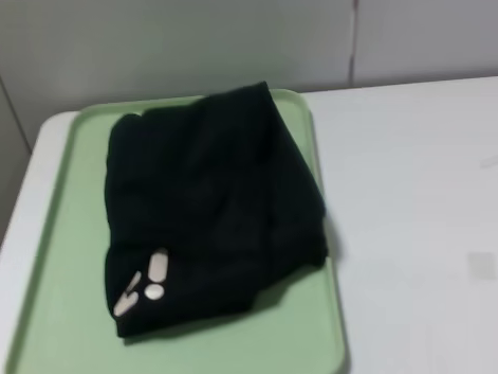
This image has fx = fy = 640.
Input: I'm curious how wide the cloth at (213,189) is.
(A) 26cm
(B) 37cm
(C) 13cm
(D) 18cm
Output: (D) 18cm
